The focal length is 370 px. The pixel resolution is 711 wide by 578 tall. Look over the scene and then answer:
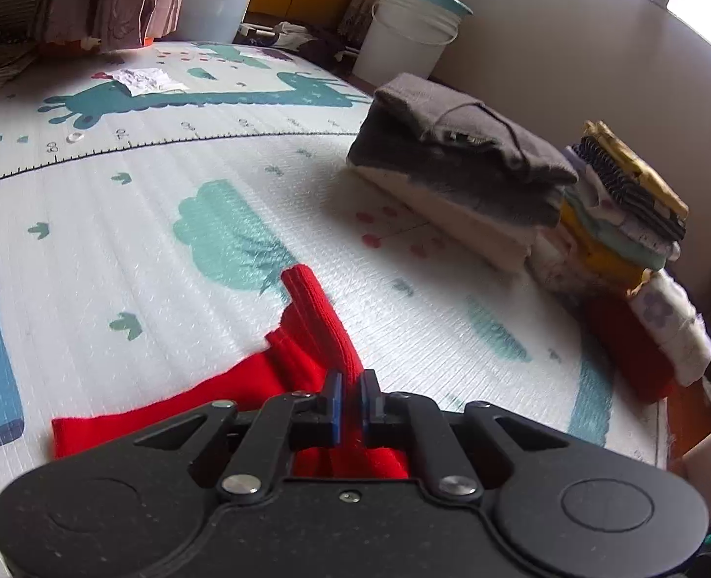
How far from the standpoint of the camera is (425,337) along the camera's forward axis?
1.094 ft

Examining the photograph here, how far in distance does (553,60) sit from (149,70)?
1.310 m

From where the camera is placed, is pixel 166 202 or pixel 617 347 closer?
pixel 166 202

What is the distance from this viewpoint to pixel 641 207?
15.14 inches

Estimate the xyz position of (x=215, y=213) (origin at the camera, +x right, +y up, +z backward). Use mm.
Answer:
(-138, 75, -336)

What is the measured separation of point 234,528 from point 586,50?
1.532 meters

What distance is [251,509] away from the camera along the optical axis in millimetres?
54

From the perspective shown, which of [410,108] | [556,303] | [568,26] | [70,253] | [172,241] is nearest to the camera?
[70,253]

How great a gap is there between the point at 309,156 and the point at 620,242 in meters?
0.480

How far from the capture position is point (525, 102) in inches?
45.14

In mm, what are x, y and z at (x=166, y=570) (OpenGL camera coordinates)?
(-28, -42, -36)

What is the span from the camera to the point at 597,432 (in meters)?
0.335

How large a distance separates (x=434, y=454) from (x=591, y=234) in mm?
518

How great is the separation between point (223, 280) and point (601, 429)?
447 mm

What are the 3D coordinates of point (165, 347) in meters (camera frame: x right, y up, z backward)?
(-0.129, -0.040, -0.221)

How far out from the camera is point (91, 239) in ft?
0.815

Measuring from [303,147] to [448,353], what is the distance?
1.213ft

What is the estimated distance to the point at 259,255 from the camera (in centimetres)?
32.1

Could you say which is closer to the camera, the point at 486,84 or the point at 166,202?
the point at 166,202

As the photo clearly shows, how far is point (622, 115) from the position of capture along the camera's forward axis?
936 mm

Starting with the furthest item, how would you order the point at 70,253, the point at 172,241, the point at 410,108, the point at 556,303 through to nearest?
the point at 556,303 → the point at 410,108 → the point at 172,241 → the point at 70,253

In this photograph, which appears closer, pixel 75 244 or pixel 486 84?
pixel 75 244

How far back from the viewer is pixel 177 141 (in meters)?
0.401
